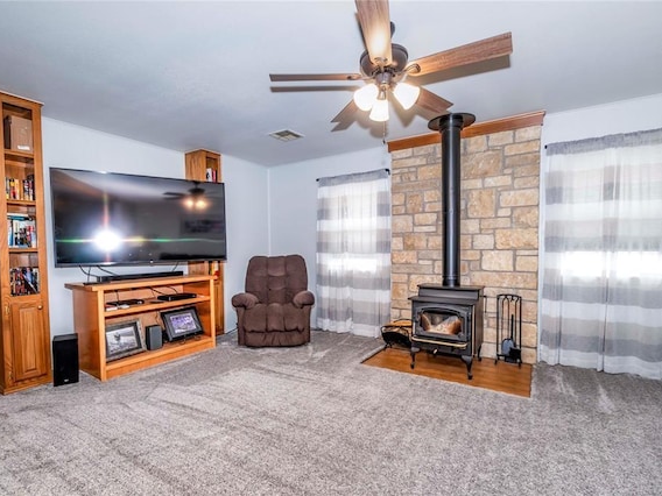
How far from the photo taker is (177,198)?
378cm

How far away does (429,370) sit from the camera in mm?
3234

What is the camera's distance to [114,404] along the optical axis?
8.26ft

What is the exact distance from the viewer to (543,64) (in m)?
2.42

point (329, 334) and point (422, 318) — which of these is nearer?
point (422, 318)

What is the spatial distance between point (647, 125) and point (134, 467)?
460cm

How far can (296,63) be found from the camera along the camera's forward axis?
92.2 inches

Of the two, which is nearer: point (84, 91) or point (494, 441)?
point (494, 441)

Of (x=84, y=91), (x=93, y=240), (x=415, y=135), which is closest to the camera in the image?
(x=84, y=91)

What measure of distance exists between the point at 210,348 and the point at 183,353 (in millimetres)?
314

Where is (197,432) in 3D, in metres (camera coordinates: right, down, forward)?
(-0.85, 1.18, 2.15)

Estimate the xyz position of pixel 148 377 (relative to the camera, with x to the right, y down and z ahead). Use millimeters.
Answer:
(-1642, 1169, 3032)

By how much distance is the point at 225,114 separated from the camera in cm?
319

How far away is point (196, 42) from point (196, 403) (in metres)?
2.48

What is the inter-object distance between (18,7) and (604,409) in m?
4.35

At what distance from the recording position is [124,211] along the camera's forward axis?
3368 mm

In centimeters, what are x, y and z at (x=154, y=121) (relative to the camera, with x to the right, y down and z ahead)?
(-174, -124, 331)

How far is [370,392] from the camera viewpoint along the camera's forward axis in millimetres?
2740

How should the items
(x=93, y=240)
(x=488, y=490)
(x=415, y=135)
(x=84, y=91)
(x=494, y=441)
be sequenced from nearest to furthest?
1. (x=488, y=490)
2. (x=494, y=441)
3. (x=84, y=91)
4. (x=93, y=240)
5. (x=415, y=135)

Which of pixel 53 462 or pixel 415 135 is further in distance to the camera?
pixel 415 135

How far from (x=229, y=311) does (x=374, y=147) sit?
2.99 m

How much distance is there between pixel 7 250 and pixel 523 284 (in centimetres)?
461

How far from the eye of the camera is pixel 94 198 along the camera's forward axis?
10.4 feet
